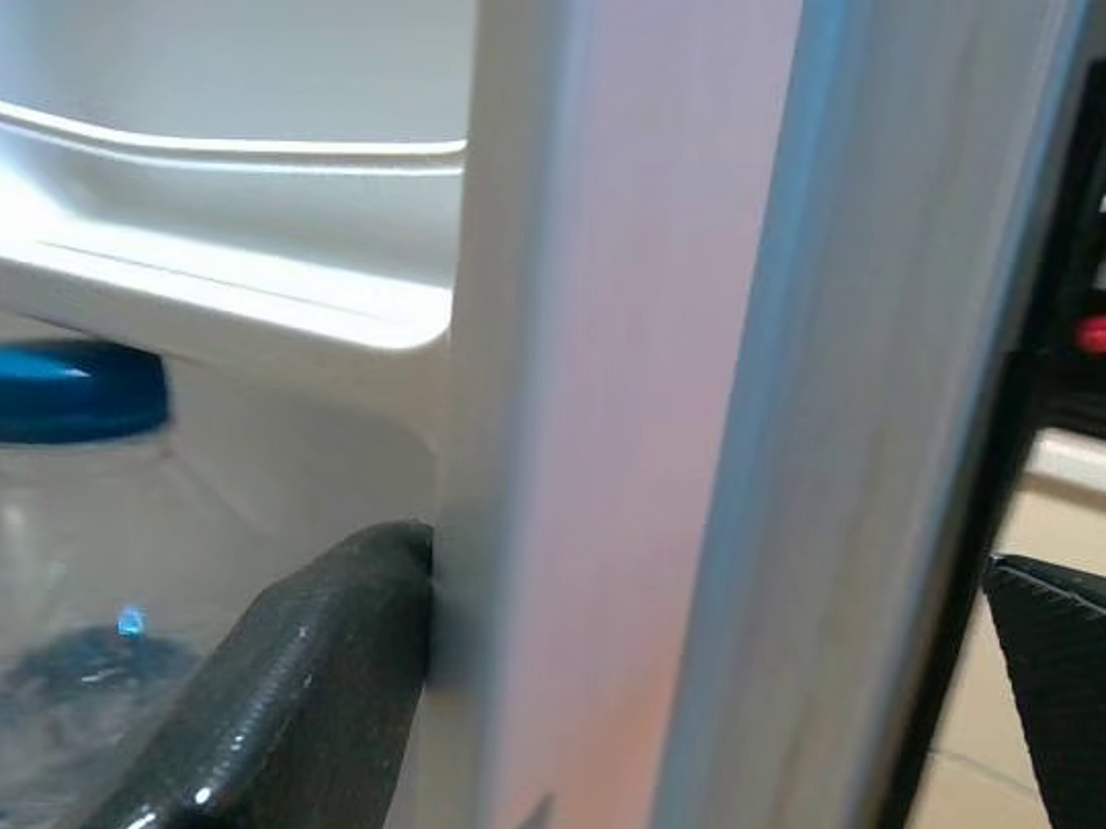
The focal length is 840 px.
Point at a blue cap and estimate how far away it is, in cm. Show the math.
Pixel: (50, 389)
Edges: (76, 340), (76, 443)
Apparent span = 443 − 340 = 103 px
Real span ≈ 1.6 cm
Depth = focal length × real span / apparent span = 840 × 1.6 / 103 = 13.0 cm
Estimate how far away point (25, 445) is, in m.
0.136
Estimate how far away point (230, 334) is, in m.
0.113
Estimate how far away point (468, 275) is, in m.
0.083
